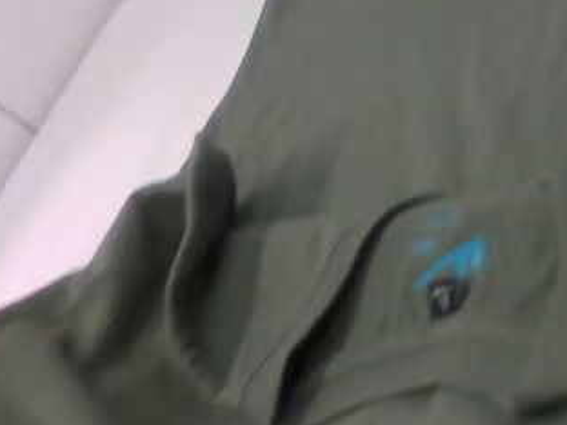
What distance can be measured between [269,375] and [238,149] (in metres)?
0.180

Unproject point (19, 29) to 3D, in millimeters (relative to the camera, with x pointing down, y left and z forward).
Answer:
(-170, 245, 1050)

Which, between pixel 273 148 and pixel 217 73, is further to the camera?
pixel 217 73

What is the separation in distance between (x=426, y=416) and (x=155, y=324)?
213 mm

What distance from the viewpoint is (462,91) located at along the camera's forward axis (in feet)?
1.569

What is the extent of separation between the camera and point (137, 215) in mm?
587

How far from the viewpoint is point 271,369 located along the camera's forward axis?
0.484m

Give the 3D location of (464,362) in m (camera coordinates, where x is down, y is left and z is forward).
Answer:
(0.054, -0.065, 0.390)

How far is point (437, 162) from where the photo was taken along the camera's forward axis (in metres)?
0.467

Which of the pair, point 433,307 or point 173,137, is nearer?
point 433,307

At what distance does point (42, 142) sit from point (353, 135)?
0.540 meters

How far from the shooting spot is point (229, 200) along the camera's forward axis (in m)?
0.587

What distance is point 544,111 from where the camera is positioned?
1.386 ft

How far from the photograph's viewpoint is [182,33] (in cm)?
86.6

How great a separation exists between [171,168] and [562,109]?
14.04 inches

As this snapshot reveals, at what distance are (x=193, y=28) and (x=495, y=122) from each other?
0.450 metres

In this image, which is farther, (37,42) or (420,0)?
(37,42)

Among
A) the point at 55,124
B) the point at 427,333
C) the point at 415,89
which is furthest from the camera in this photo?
the point at 55,124

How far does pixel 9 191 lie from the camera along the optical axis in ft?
3.295

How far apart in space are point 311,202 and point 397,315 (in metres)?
0.115

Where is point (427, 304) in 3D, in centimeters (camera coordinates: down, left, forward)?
(3.6, -5.6, 42.4)

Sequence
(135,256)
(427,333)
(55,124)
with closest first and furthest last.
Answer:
(427,333) < (135,256) < (55,124)

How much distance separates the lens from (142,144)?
0.794 metres
